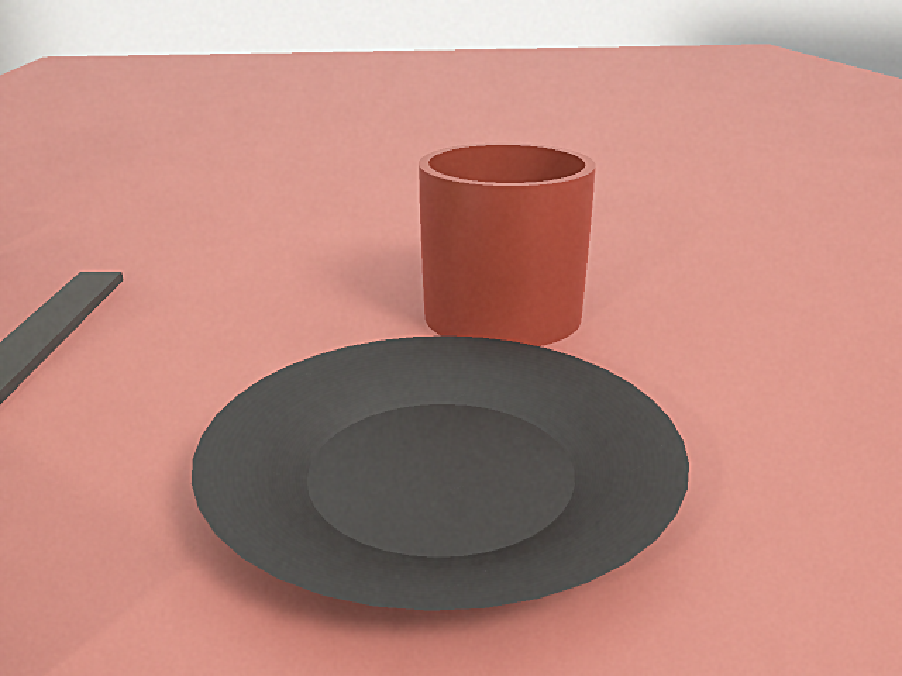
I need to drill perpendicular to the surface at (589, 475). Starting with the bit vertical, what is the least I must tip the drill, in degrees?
28 degrees
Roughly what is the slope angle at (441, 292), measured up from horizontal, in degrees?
88 degrees
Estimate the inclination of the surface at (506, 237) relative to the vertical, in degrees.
1 degree
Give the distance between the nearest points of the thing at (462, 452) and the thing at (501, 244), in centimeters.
2.2 cm
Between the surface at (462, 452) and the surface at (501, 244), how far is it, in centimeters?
9.7 cm
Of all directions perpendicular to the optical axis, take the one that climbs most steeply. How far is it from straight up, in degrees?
25 degrees
